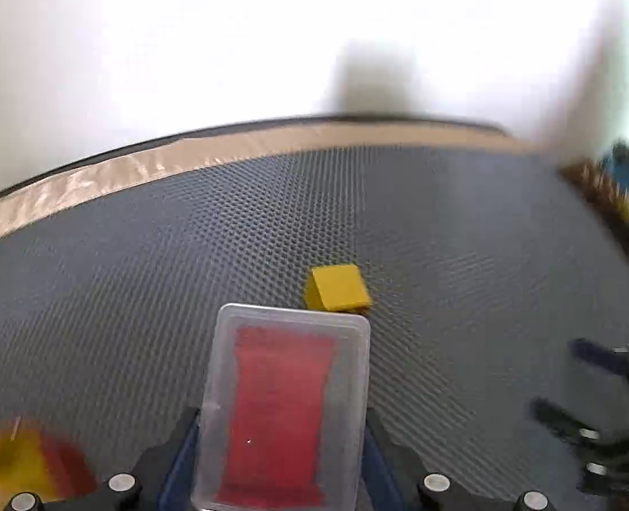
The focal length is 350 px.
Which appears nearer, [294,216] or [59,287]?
[59,287]

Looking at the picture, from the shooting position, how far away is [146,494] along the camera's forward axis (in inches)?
2.34

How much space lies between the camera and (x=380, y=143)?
378 mm

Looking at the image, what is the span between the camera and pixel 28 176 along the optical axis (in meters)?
0.262

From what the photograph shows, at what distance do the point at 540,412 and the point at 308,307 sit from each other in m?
0.192

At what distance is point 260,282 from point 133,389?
10.7 centimetres

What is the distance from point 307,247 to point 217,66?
20.3 centimetres

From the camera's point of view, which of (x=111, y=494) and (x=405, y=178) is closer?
(x=111, y=494)

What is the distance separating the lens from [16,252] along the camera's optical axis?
0.214 meters

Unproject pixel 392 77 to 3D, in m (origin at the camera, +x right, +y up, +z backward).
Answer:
(0.101, 0.227, -0.392)

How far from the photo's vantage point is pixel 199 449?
8.9cm

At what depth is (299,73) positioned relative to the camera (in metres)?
0.341

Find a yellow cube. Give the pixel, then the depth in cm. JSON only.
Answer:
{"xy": [338, 287], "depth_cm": 20.8}

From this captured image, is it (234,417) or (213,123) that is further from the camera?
(213,123)

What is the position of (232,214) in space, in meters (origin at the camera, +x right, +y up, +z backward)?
(-0.064, 0.033, -0.269)

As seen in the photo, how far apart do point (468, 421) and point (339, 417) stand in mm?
145

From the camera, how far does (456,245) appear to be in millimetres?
294

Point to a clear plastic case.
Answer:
(281, 418)

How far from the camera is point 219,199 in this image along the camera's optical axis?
0.277 metres
